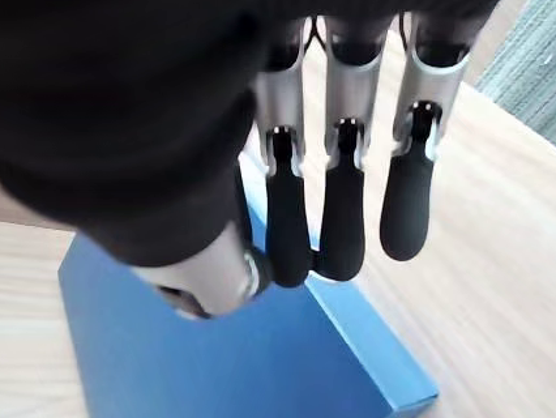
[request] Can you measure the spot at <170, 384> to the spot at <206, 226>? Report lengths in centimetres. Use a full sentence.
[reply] The actual distance between the spot at <170, 384> and the spot at <206, 226> is close to 20.1 centimetres.
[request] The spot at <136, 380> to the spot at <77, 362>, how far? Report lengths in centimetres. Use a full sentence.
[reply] The 3D distance between the spot at <136, 380> and the spot at <77, 362> comes to 11.1 centimetres.
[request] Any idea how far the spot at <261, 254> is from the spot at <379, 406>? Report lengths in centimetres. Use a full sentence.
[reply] A straight line from the spot at <261, 254> to the spot at <379, 406> would be 8.2 centimetres long.
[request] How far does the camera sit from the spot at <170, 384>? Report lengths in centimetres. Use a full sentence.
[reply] The depth of the spot at <170, 384> is 24.3 centimetres.
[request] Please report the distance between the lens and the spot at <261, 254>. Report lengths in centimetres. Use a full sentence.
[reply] Measured from the camera, the spot at <261, 254> is 12.5 centimetres away.
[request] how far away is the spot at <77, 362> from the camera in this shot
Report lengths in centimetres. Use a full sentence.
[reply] The z-distance from the camera to the spot at <77, 362> is 34.9 centimetres.
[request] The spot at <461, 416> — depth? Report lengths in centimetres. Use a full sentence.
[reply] From where the picture was taken, the spot at <461, 416> is about 18.8 centimetres away.
